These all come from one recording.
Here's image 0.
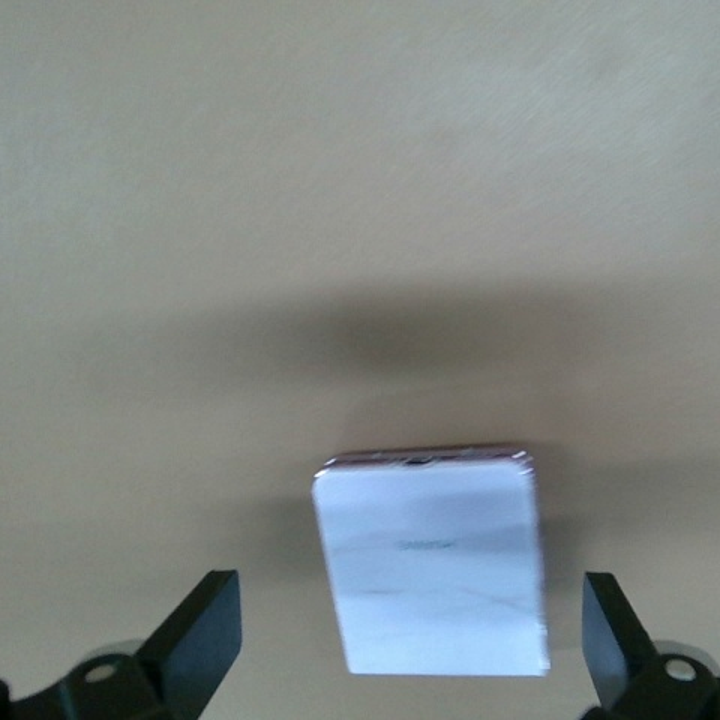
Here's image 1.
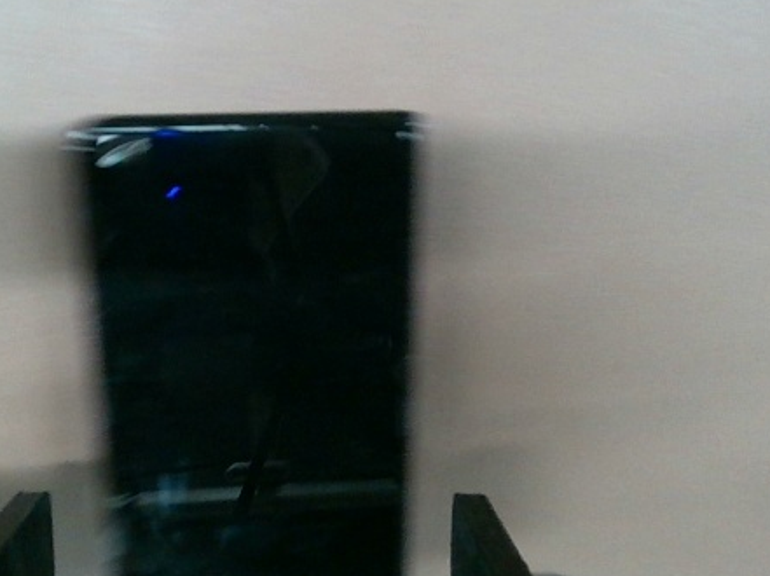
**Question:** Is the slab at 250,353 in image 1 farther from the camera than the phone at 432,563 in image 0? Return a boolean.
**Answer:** false

